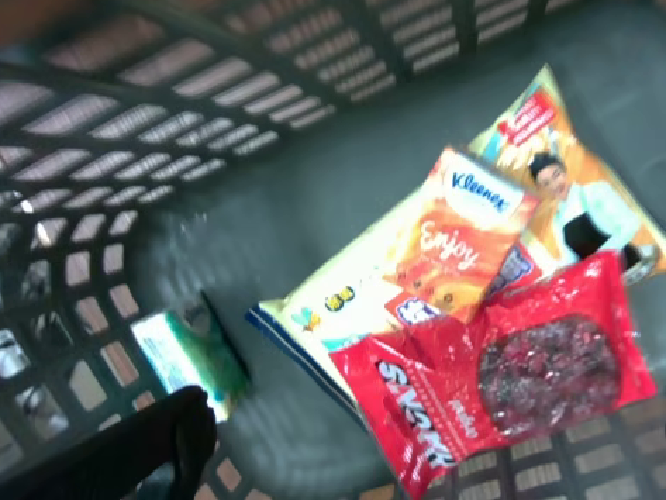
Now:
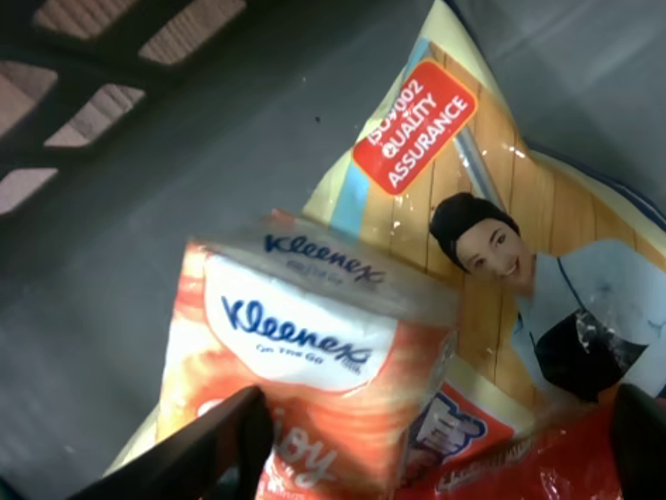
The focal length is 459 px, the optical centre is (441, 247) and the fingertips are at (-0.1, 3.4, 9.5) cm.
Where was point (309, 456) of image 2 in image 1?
[466, 255]
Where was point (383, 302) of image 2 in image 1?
[518, 184]
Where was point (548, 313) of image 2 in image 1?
[572, 211]
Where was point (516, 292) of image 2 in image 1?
[559, 200]
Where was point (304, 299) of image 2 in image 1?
[491, 176]
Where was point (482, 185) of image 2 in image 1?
[553, 149]
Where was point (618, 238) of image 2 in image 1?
[607, 182]
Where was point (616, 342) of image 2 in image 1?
[599, 231]
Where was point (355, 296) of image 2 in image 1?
[505, 181]
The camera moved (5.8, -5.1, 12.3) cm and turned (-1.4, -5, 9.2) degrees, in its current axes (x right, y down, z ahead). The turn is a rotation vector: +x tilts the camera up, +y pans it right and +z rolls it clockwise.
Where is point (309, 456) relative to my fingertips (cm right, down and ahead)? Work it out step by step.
Match in image 1: (466, 255)
Lens distortion: small
With the camera's turn undone = (466, 255) rotated by (1.4, 5, -9.2) degrees = (506, 236)
Parallax in y = 236 - 456 = -220 px
Pixels from centre = 236 - 247 = -11 px
Depth = (focal length * move down - pixels from centre * move ahead) / parallax = (459 * (-5.1) - (-11) * 12.3) / (-220) = (-2340.9 - (-135.3)) / (-220) = -2205.6 / (-220) = 10.0 cm
Right of the camera = (x - centre x) * depth / focal length = (309 - 441) * 10.0 / 459 = -2.9 cm
Down from the camera = (y - centre y) * depth / focal length = (456 - 247) * 10.0 / 459 = 4.6 cm
From the fingertips = (right, down, depth) - fingertips = (-2.9, 4.6, 10.0) - (-0.1, 3.4, 9.5) = (-2.8, 1.2, 0.5) cm
If I closed now, would that point be between the fingertips? maybe
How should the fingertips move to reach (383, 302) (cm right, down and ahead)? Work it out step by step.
Match in image 1: (518, 184)
Lens distortion: small
With the camera's turn undone = (518, 184) rotated by (1.4, 5, -9.2) degrees = (548, 156)
Parallax in x = 548 - 383 = 165 px
Pixels from centre = 548 - 441 = 107 px
Depth = (focal length * move right - pixels from centre * move ahead) / parallax = (459 * 5.8 - 107 * 12.3) / 165 = (2662.2 - 1316.1) / 165 = 1346.1 / 165 = 8.2 cm
Right of the camera = (x - centre x) * depth / focal length = (383 - 441) * 8.2 / 459 = -1.0 cm
Down from the camera = (y - centre y) * depth / focal length = (302 - 247) * 8.2 / 459 = 1.0 cm
From the fingertips = (right, down, depth) - fingertips = (-1.0, 1.0, 8.2) - (-0.1, 3.4, 9.5) = (-0.9, -2.4, -1.3) cm
If I closed now, would that point be between the fingertips? no
